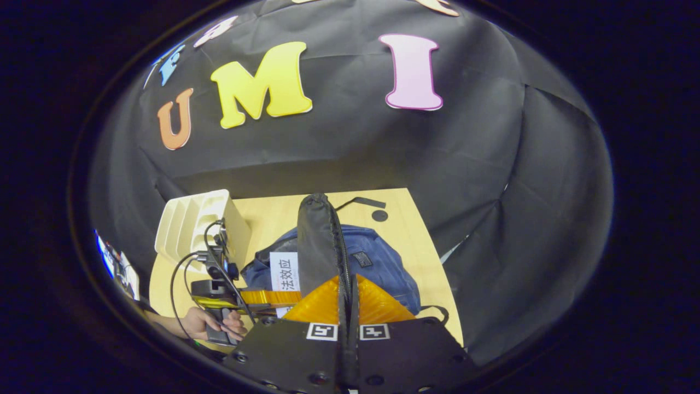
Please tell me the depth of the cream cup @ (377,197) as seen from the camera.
cream cup not visible
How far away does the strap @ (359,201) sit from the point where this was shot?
67.1 cm
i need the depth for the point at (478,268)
64.9 cm
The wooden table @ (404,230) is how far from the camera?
55.1 cm
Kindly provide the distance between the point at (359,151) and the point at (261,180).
40.3 cm
